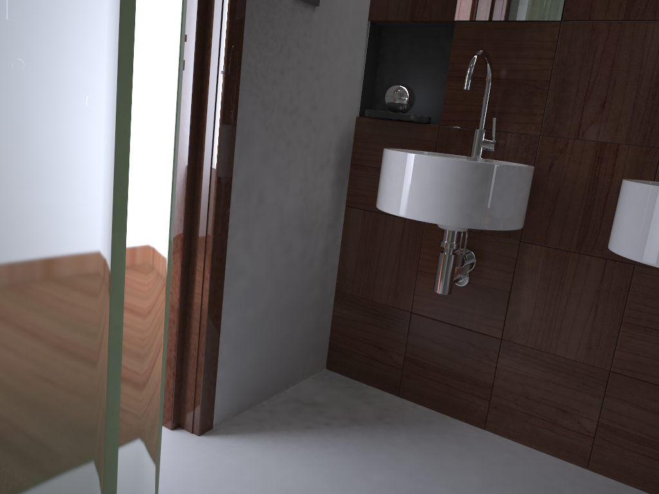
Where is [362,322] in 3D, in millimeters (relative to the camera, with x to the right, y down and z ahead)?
(121, 275, 2078)

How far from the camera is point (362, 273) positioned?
6.74 ft

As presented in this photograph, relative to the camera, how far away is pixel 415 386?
199 cm

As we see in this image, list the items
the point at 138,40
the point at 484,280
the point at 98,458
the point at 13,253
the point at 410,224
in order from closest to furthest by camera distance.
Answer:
the point at 13,253
the point at 138,40
the point at 98,458
the point at 484,280
the point at 410,224

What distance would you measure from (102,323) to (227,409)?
4.72ft

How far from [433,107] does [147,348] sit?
5.63 feet

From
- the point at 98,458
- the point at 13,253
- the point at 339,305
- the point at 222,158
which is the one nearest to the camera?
the point at 13,253

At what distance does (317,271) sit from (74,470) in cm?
163

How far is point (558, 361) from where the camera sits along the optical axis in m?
1.71

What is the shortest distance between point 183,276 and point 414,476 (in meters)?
0.84

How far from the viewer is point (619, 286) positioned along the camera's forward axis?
1.60 meters

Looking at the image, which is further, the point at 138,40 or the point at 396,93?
the point at 396,93

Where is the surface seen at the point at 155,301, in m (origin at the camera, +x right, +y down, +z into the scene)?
(-0.12, 0.04, 0.41)

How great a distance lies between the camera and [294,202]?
1797 mm

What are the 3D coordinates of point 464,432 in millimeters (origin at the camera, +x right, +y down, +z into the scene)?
(436, 598, 1839)

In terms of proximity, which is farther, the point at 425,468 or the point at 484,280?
the point at 484,280

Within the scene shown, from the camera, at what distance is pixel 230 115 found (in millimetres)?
1480

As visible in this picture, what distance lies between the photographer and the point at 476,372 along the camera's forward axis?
186cm

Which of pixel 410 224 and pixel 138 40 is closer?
pixel 138 40

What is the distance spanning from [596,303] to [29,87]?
1641 mm

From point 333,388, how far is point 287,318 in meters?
0.34

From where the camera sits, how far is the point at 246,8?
145cm

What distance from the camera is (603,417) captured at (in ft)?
5.45
